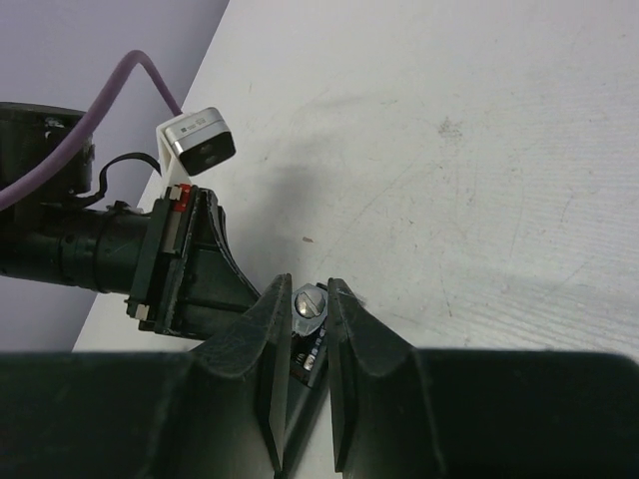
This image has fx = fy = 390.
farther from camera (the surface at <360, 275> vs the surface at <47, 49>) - the surface at <47, 49>
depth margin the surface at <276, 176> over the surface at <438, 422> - 337 millimetres
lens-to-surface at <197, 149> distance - 271 millimetres
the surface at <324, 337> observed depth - 246 millimetres
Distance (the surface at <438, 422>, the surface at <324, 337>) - 221 millimetres
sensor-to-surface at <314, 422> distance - 240 millimetres
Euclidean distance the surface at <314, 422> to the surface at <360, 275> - 95 millimetres
